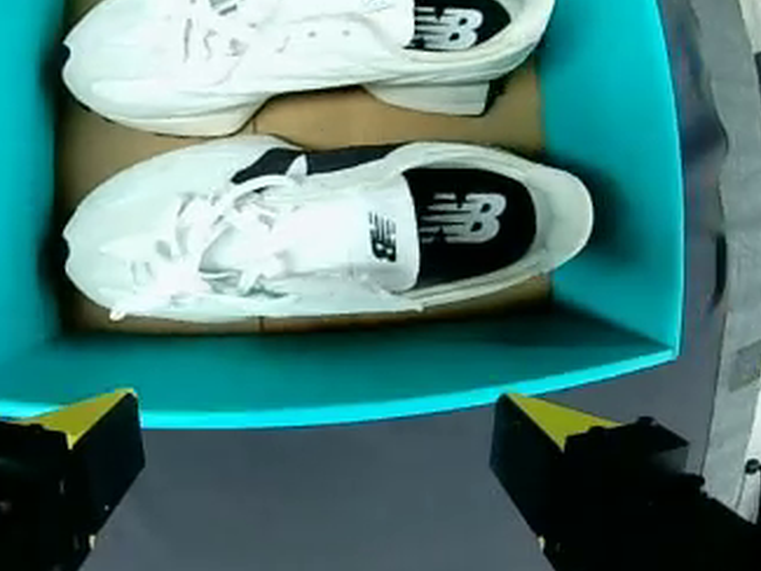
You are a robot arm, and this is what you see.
Q: Turn the picture upside down. Is the shoe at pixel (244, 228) now to the left or right of the insole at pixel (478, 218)?
A: right
Q: If the shoe were pushed directly away from the centre of the photo, which way would it move in the image, right or left?
A: left
